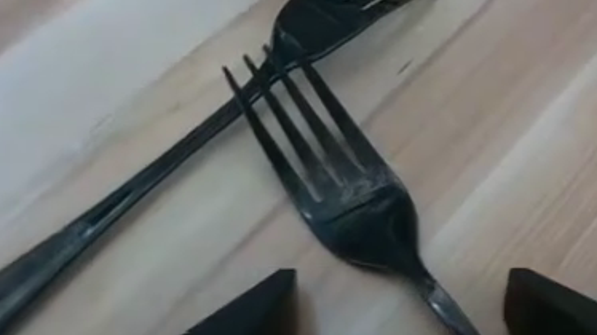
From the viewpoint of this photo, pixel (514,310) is 0.095 metres away.
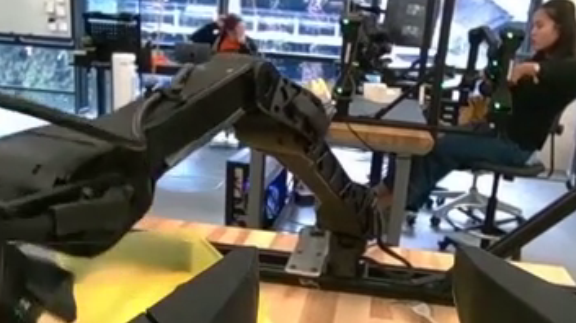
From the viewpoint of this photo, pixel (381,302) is 0.717 metres away.
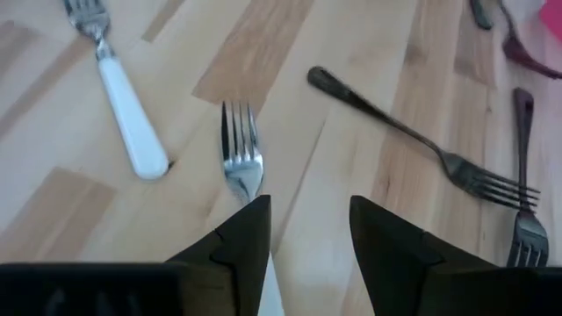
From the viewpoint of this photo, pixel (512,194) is 0.197 metres away.
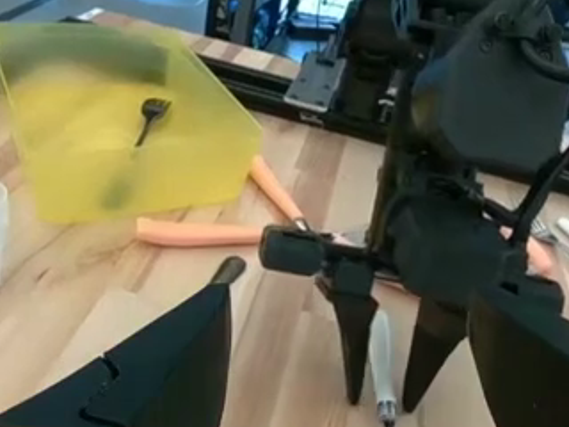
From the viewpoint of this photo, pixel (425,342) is 0.330 metres away.
